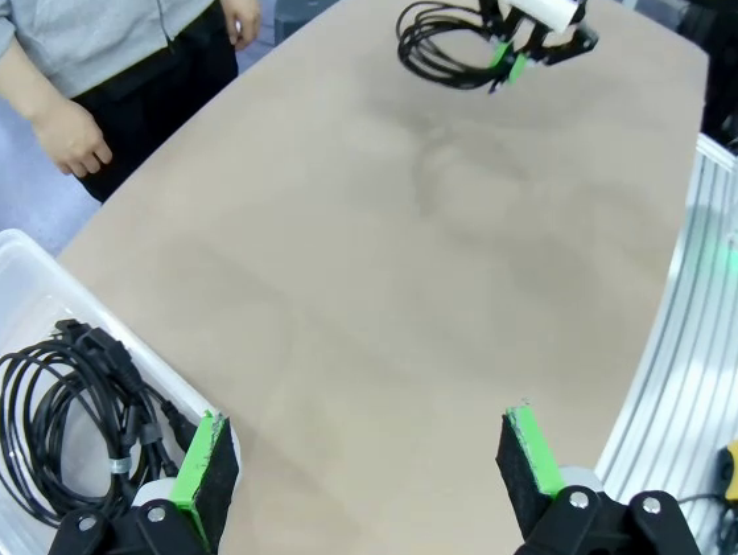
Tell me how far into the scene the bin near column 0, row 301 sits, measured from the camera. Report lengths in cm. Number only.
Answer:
38.2
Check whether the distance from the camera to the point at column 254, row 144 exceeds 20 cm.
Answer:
yep
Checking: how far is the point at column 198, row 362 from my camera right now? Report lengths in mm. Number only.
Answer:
424
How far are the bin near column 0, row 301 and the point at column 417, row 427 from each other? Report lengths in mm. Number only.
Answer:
430
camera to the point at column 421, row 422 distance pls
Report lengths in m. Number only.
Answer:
0.400
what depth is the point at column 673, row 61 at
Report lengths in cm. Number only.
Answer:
66.5
